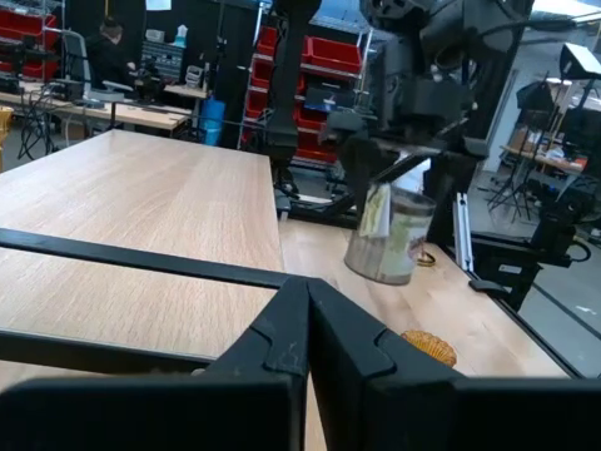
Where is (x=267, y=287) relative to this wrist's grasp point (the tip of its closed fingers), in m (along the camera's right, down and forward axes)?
(-0.018, 0.010, 0.085)

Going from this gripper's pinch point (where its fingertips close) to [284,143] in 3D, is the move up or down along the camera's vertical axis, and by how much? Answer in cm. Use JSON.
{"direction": "up", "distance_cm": 16.3}

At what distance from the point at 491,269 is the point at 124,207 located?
2.556ft

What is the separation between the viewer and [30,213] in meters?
0.22

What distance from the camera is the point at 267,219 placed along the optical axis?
283 millimetres

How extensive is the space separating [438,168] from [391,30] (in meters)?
0.17

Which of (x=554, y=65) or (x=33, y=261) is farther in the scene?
(x=554, y=65)

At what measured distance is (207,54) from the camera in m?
5.75

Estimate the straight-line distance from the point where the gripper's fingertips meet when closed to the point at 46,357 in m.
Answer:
0.10

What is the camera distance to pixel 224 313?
16.6 cm

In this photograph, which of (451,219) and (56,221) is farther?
(451,219)

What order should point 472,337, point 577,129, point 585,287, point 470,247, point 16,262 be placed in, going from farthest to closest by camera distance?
point 577,129 → point 585,287 → point 470,247 → point 472,337 → point 16,262

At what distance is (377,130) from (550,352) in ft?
1.12

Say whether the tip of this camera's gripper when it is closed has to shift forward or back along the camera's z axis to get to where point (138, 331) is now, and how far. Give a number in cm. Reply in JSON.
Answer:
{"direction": "forward", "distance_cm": 3.5}

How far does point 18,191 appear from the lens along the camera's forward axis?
0.809 feet

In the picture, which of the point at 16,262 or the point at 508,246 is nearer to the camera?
the point at 16,262

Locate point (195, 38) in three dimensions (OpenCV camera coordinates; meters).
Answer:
(-1.491, -2.655, 5.654)

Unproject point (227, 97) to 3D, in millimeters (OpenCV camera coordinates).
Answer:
(-1092, -1894, 5933)

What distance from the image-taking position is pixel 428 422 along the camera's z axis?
0.137ft

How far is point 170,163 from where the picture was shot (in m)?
0.39

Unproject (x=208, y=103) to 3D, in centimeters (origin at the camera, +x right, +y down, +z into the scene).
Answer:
(-134.1, -176.6, 579.2)

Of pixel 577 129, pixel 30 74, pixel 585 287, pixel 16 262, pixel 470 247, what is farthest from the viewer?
pixel 577 129

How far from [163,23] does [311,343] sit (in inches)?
251.96

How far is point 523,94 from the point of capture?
4.88m

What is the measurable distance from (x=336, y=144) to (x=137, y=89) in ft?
8.86

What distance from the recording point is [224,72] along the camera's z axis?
19.170ft

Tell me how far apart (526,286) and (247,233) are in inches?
31.64
